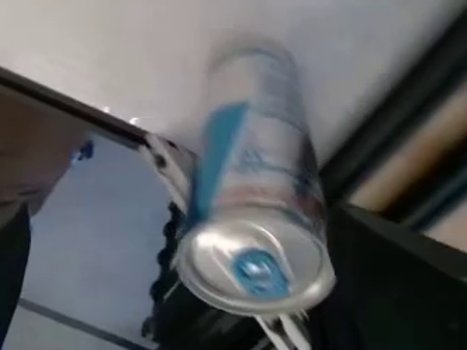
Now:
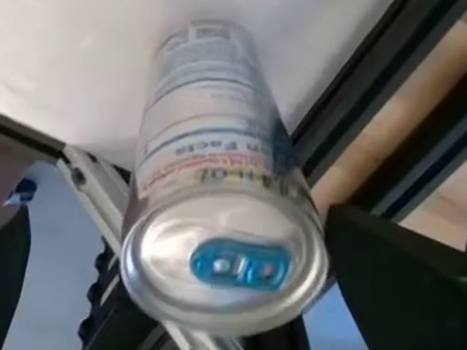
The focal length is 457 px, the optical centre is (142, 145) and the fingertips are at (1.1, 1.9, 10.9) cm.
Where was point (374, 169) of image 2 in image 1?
[436, 159]
